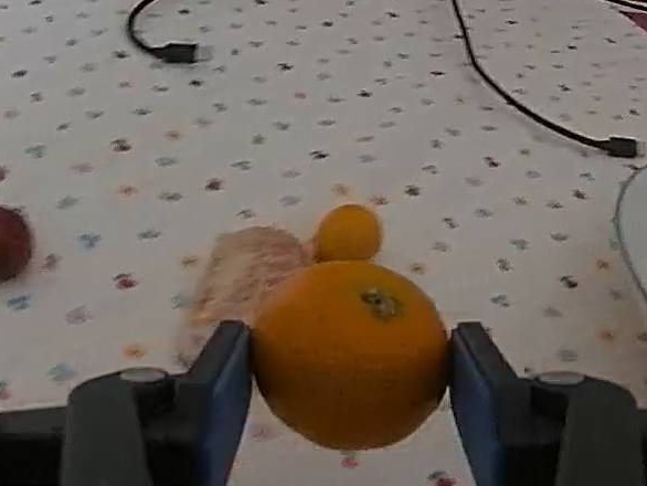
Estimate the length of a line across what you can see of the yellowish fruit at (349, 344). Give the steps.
Real size: about 3.3 cm
Opposite edges: (349, 261), (349, 450)
Size in the image = 450 - 261 = 189 px
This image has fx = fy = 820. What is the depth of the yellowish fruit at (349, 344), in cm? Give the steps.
Depth = focal length * real size / size in the image = 820 * 3.3 / 189 = 14.3 cm
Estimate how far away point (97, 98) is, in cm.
37.1
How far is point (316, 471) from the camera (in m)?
0.226
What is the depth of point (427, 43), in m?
0.513
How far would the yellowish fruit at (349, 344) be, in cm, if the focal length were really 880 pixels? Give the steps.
Depth = focal length * real size / size in the image = 880 * 3.3 / 189 = 15.4 cm
